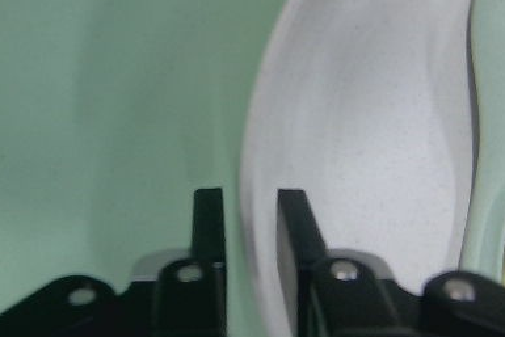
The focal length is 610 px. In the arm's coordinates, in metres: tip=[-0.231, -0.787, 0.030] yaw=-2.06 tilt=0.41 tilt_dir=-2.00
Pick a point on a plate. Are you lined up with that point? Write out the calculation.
Plate: at (360, 117)
Spot straight below the gripper: (250, 228)
Gap right in the image ≈ 0.040 m
Gap up in the image ≈ 0.023 m
Image right, in the arm's axes = (cos(yaw), sin(yaw)) = (cos(-2.06), sin(-2.06)) = (-0.470, -0.883)
Image up, in the arm's axes = (-sin(yaw), cos(yaw)) = (0.883, -0.470)
Move = gap right × image right + gap up × image up = 0.040 × (-0.470, -0.883) + 0.023 × (0.883, -0.470) = (0.002, -0.046) m
New position = tip + move = (-0.231, -0.787) + (0.002, -0.046) = (-0.229, -0.833) m
Distance to move = √(0.002² + (-0.046)²) = 0.046 m
Lined up (within 0.02 m)? 0.046 ≥ 0.02, so no
